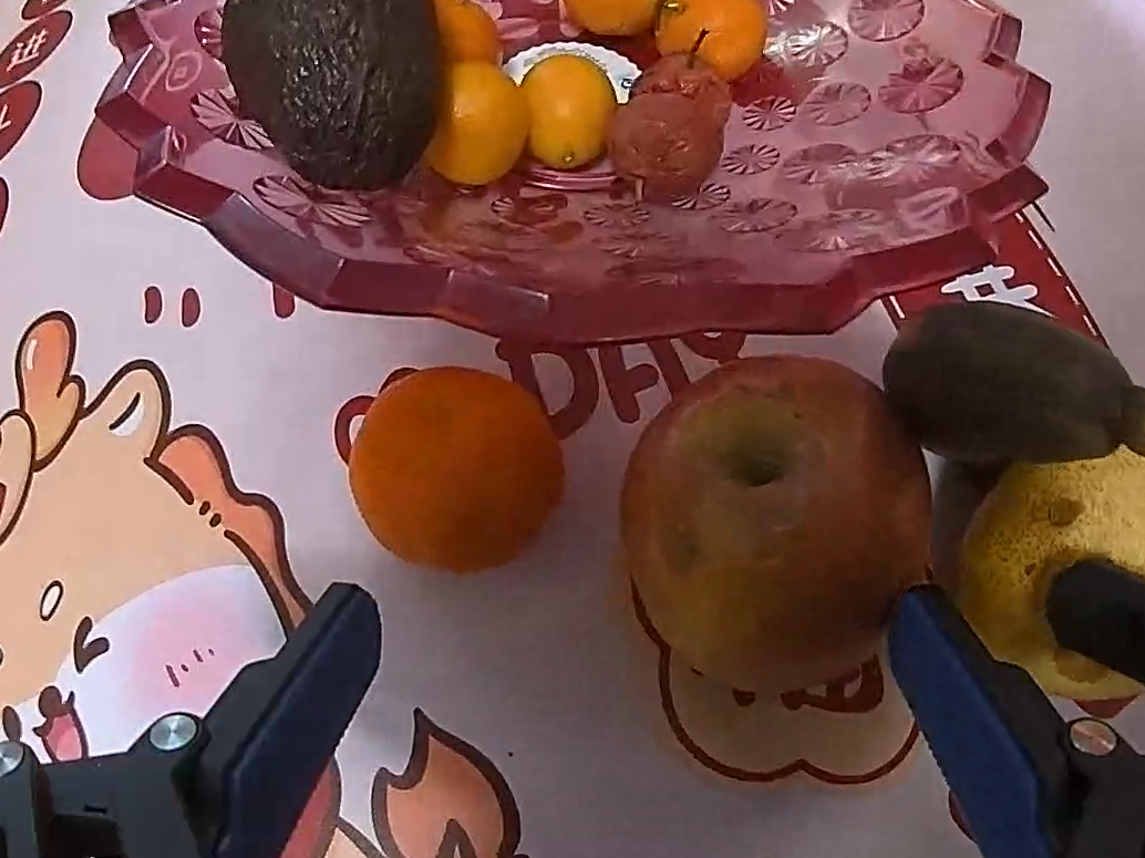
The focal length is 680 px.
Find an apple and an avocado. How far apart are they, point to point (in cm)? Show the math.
Apple: pixel (775, 504), depth ≈ 11.4 cm
Avocado: pixel (332, 39), depth ≈ 12.4 cm
Offset across the image ≈ 13.3 cm
Depth offset = 12.4 − 11.4 = 1.0 cm
Total distance = √(offset across the image² + depth offset²) = √(13.3² + 1.0²) = 13.3 cm
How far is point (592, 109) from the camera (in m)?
0.183
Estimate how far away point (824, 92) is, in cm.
21.0
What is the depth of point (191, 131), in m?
0.122
